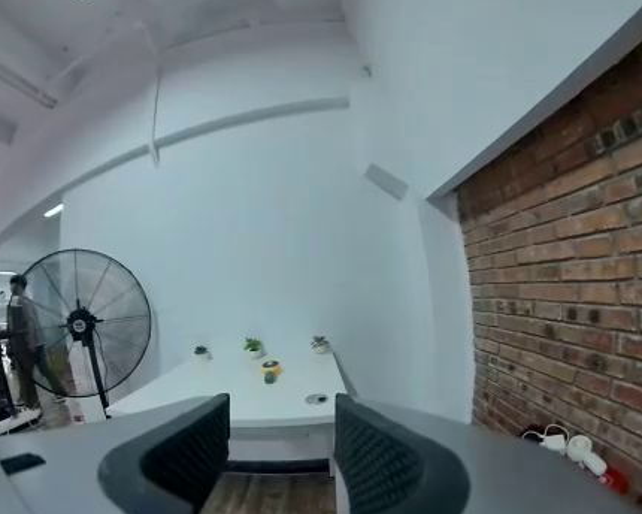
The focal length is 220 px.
(1) Give me the depth of the spot at pixel column 466, row 296. Give it in m. Answer in JSON.
Solution: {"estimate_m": 0.940}
(2) Check whether the distance from the camera to the spot at pixel column 267, row 413 exceeds 0.3 m. Answer in JSON.
Solution: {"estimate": true}
(3) Camera-to-spot at pixel column 81, row 289 range? Give it in m. Answer in JSON.
Solution: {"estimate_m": 0.713}
(4) Depth of the spot at pixel column 94, row 307 from the viewer? Give it in m. Answer in JSON.
Solution: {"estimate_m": 0.753}
(5) I'd like to know the distance between the spot at pixel column 267, row 413 and the spot at pixel column 93, row 253. Give it in m. Answer in JSON.
Solution: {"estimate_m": 1.099}
(6) Check: the spot at pixel column 384, row 414 nearer than 0.2 m to camera? Answer in JSON.
Solution: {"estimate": true}
(7) Let me know the depth of the spot at pixel column 93, row 253. Give it in m. Answer in JSON.
Solution: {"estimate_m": 0.767}
(8) What's the distance from my viewpoint to the spot at pixel column 135, row 226? Give it in m. Answer in JSON.
Solution: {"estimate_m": 1.066}
